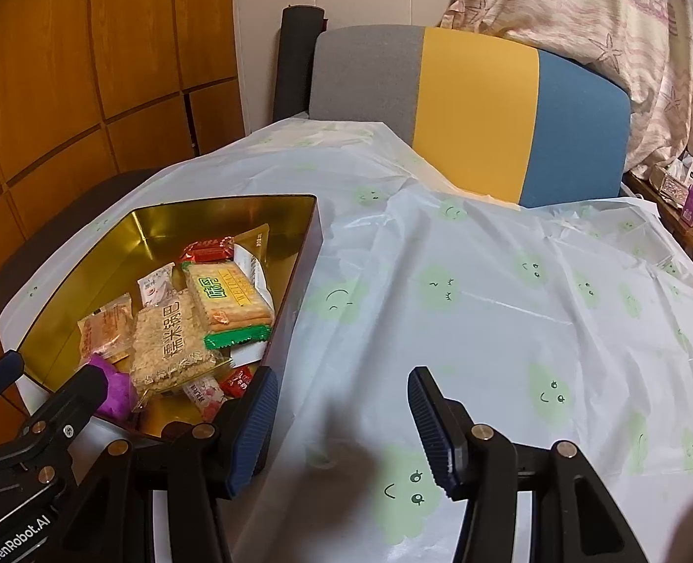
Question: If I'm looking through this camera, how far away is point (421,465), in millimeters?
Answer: 146

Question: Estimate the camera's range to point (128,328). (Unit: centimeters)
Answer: 21

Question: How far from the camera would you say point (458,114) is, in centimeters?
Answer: 77

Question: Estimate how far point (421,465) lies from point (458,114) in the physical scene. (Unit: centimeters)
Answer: 91

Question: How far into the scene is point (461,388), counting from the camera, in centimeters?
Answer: 18

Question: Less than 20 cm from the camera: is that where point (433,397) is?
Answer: Yes.

